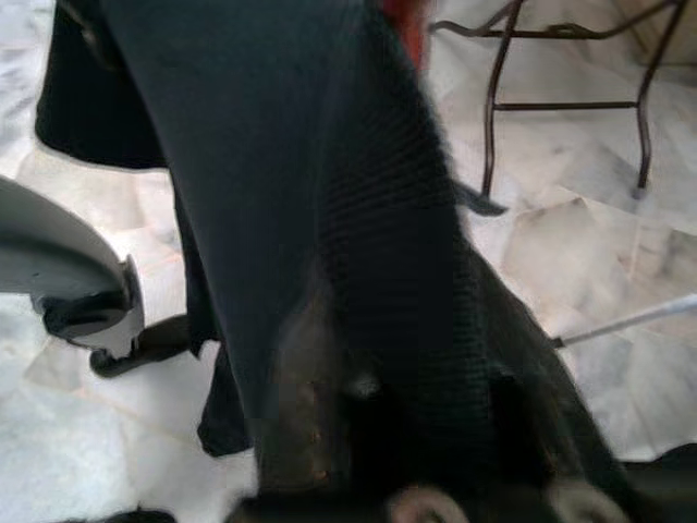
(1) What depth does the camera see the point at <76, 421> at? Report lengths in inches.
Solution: roughly 28.6 in
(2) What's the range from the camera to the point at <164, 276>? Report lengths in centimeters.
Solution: roughly 84.4 cm
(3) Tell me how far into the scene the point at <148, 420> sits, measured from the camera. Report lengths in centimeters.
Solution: roughly 74.3 cm
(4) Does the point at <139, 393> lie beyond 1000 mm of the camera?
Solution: no
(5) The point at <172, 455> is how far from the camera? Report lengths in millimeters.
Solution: roughly 728 mm
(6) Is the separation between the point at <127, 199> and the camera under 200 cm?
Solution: yes
